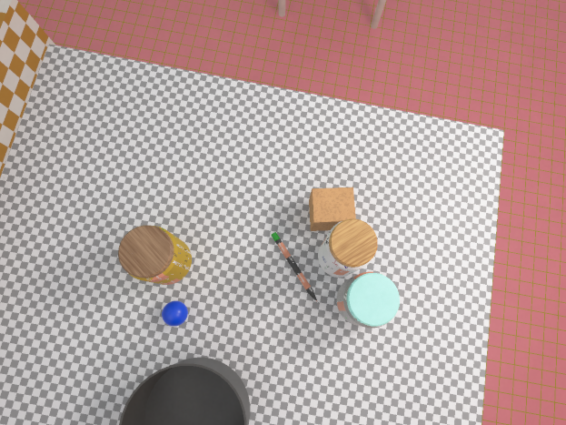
<question>please estimate depth for the box near x=331, y=207</question>
<answer>63.1cm</answer>
<question>I'd like the distance from the camera to the ball near x=174, y=313.</question>
<answer>62.5cm</answer>
<question>Could you estimate how far the spot at pixel x=545, y=275 is from the camera?</question>
<answer>141.2cm</answer>
<question>Quick one: depth of the jar near x=154, y=255?</question>
<answer>56.5cm</answer>
<question>Is the spot at pixel x=349, y=270 less than 130cm from the camera?</question>
<answer>Yes</answer>
